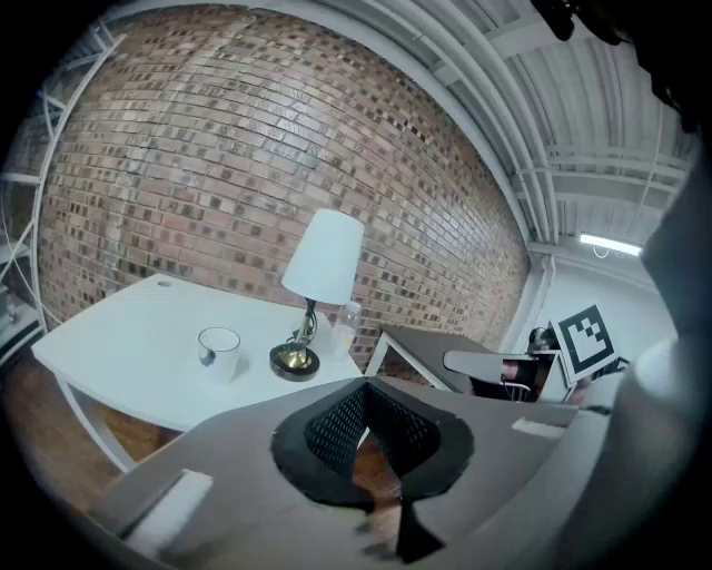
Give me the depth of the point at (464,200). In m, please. 1.084
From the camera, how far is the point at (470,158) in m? 1.003
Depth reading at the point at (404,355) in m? 0.824
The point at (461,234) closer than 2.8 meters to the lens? yes
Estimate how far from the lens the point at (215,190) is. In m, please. 0.485
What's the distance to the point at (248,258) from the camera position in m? 0.623
